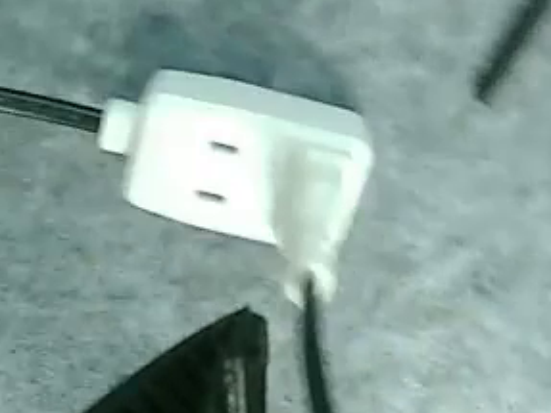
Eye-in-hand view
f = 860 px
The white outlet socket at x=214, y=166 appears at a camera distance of 19 centimetres.
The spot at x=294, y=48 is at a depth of 19 centimetres.
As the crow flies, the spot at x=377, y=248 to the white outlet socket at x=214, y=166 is 5 centimetres.
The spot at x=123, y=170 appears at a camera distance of 21 centimetres.
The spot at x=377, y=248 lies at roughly 21 centimetres from the camera.
